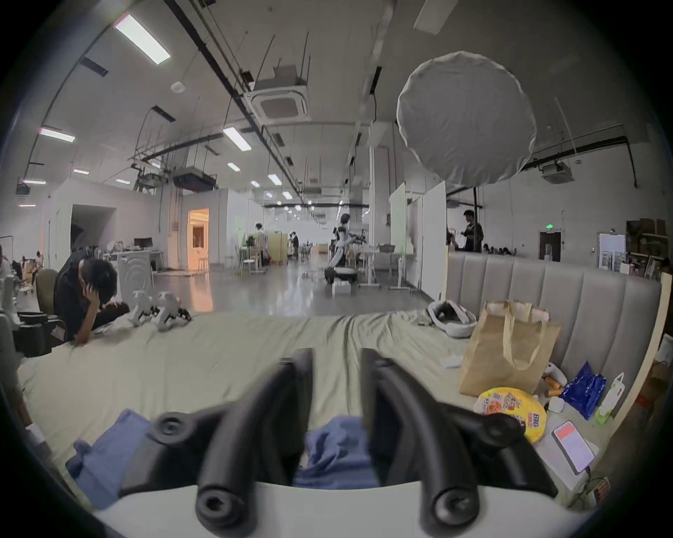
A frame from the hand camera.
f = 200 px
Which is at a greater distance from the camera, the point at [418, 179] or the point at [331, 314]?

The point at [418, 179] lies farther out.

Roughly how much farther back than the point at [227, 113] is the point at [205, 239]?

About 10.3 ft.

Give the depth of the point at [212, 273] relative to the camera.

The camera is 18.2 ft from the point at [212, 273].

Say whether the point at [174, 253] is located less than 40 ft from the camera that shot this. Answer yes or no.

Yes

The point at [365, 205] — depth?

It's about 22.1 ft away.

